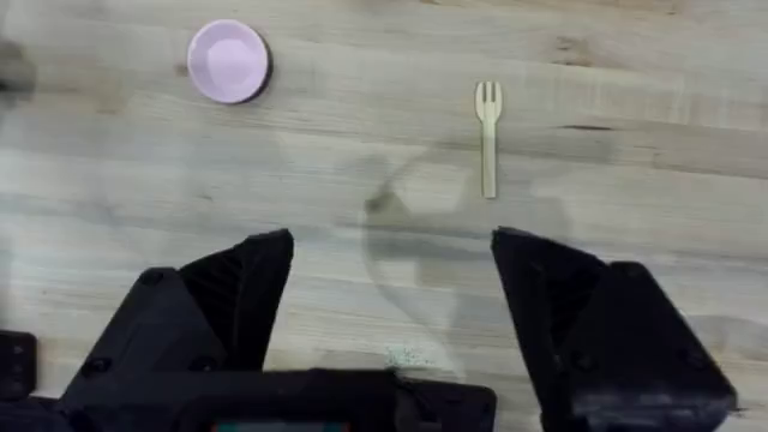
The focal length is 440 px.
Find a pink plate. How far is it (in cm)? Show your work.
Location: (228, 55)
Endpoints: (187, 61), (269, 61)
Span in the image = 269 - 187 = 82 px
Physical span ≈ 8.1 cm
Distance = focal length × physical span / span in the image = 440 × 8.1 / 82 = 43.5 cm
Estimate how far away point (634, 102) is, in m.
0.426
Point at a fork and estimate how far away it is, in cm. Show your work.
Location: (489, 97)
Endpoints: (489, 82), (489, 198)
Span in the image = 198 - 82 = 116 px
Physical span ≈ 11.4 cm
Distance = focal length × physical span / span in the image = 440 × 11.4 / 116 = 43.2 cm
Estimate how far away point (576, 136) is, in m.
0.432
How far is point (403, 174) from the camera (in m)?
0.442
